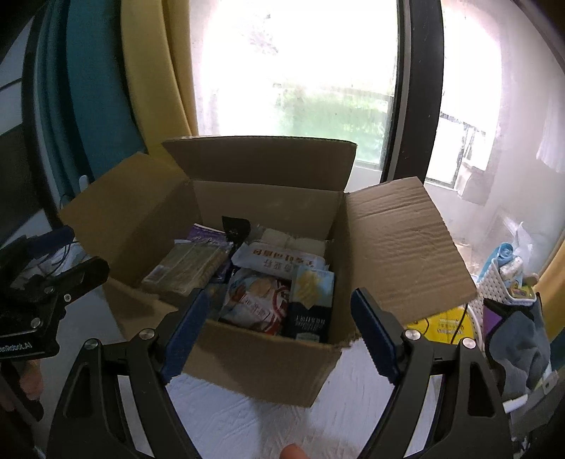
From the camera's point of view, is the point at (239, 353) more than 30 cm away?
no
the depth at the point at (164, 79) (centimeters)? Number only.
22.5
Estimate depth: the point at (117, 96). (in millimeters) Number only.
232
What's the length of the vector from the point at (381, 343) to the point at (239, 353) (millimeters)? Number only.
128
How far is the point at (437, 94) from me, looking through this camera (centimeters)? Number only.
22.5
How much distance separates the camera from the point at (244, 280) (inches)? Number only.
10.7
